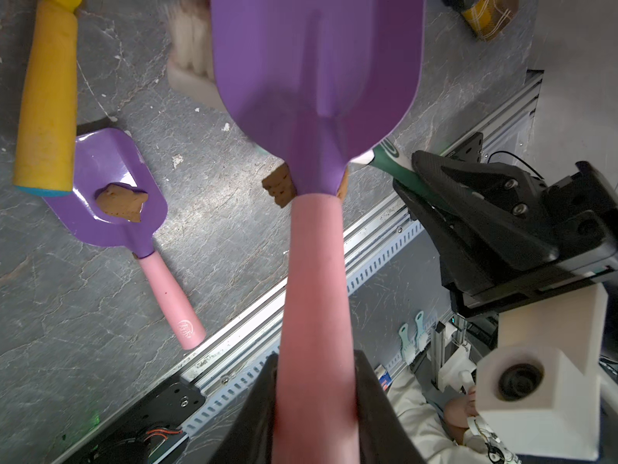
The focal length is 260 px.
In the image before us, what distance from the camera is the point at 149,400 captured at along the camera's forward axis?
316 millimetres

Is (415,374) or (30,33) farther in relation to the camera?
(415,374)

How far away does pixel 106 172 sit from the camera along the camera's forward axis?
0.20 m

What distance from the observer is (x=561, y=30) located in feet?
1.49

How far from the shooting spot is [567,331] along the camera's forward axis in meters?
0.11

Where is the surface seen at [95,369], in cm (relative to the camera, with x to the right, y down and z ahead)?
(-21.6, 13.0, 27.4)

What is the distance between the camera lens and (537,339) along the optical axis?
121mm

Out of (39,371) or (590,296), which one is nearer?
(590,296)

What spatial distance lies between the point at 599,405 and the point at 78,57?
309 mm

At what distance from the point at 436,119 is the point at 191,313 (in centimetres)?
41.2

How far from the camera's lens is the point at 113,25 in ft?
0.57

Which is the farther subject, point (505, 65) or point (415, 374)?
point (415, 374)

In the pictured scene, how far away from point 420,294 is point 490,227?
0.54 m

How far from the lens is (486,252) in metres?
0.14

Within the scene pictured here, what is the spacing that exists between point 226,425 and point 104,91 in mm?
221

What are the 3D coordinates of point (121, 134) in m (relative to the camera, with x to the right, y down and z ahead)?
(-0.138, -0.067, 0.192)

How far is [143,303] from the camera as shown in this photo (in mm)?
270

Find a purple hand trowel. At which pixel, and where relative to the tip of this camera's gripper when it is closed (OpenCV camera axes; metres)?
(318, 60), offset (0.001, -0.100, -0.013)
